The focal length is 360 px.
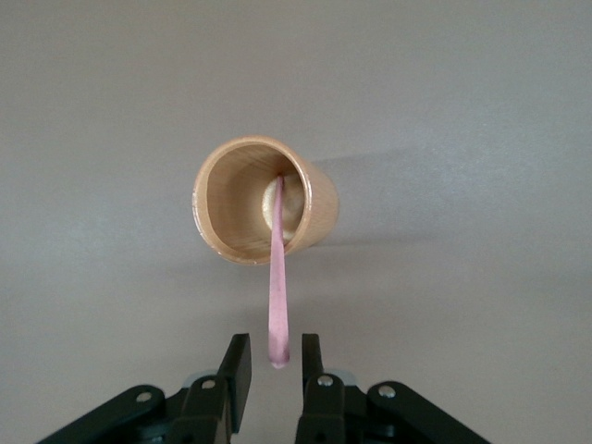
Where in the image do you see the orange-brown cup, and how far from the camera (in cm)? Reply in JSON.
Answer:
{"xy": [317, 199], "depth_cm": 25.3}

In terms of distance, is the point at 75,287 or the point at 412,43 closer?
the point at 412,43

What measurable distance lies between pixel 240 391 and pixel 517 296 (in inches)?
10.89

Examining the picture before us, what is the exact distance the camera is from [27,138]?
0.42 m

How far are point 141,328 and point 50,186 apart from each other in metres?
0.20

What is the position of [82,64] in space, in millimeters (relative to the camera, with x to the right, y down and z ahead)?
(-246, -182, 404)

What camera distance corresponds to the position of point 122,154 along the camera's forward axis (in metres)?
0.40

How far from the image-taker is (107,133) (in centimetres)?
39.9

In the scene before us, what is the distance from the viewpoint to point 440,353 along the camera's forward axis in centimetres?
32.8

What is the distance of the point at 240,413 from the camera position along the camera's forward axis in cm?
14.0

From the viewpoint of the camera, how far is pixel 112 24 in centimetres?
39.4

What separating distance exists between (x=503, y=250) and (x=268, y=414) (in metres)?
0.28

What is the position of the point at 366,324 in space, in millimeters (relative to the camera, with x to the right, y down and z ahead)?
(65, 96, 342)

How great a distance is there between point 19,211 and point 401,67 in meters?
0.46

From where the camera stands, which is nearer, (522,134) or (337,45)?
(522,134)

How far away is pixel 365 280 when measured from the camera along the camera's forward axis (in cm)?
34.1

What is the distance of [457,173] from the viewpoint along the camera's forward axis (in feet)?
1.05

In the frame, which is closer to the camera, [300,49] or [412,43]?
[412,43]
